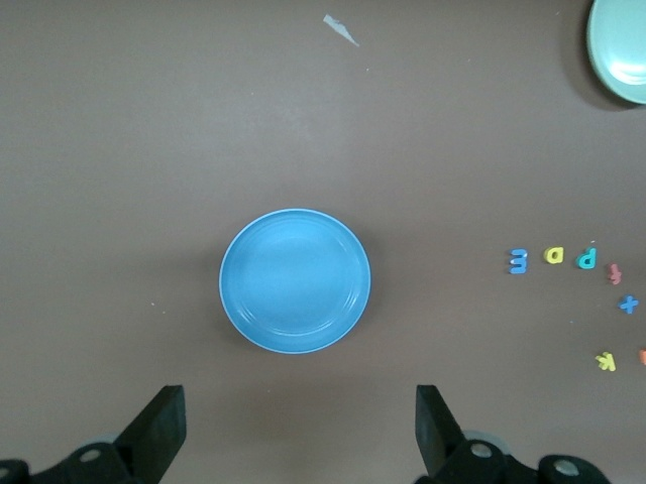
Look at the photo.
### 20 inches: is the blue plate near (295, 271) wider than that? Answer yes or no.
no

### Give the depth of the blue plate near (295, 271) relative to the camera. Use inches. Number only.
20.8

